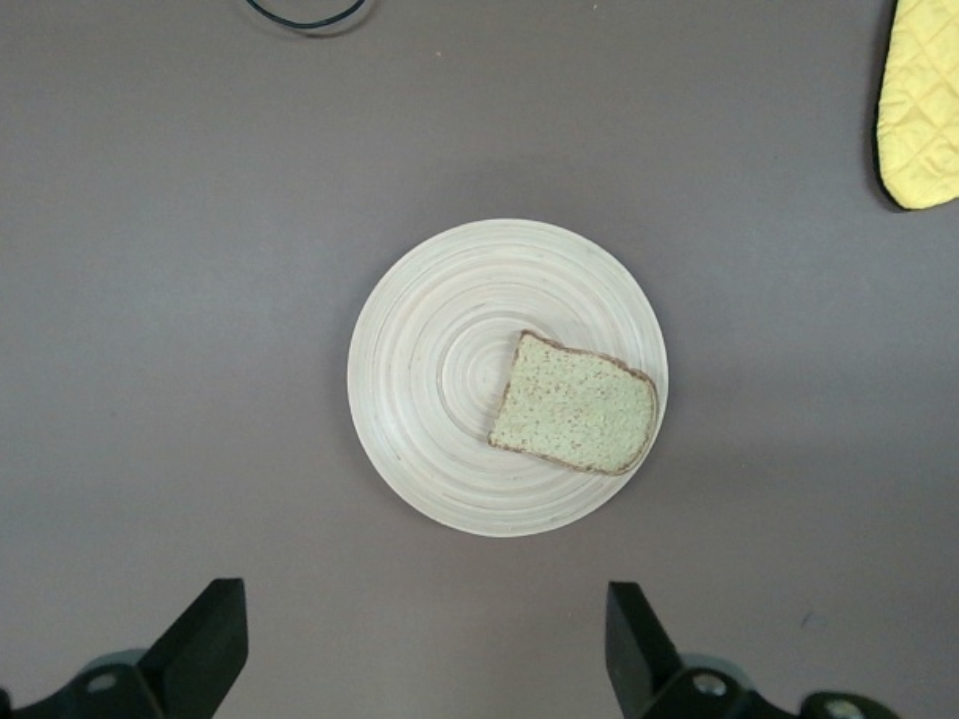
Q1. Left or right: where is the bread @ (x=571, y=405) relative to the jaws?
A1. Right

Q2. distance from camera to the bread @ (x=571, y=405) (inches)?
A2. 22.9 inches

